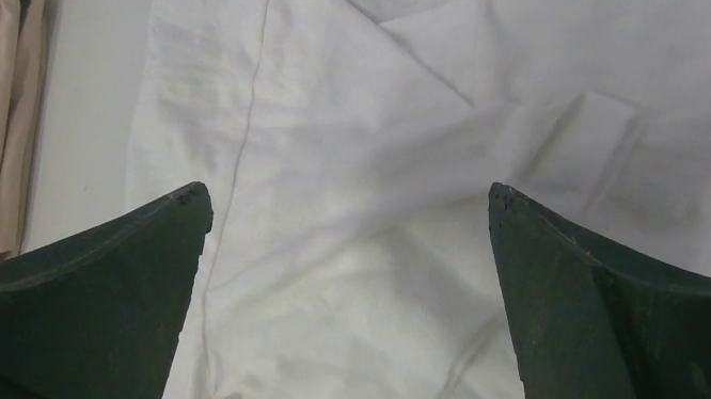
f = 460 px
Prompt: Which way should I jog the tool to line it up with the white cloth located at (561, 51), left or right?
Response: Right

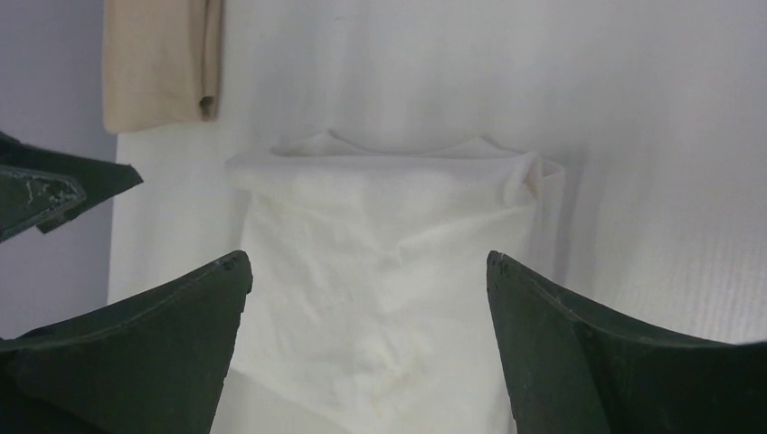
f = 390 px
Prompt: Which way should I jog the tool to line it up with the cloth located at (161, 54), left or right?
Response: Left

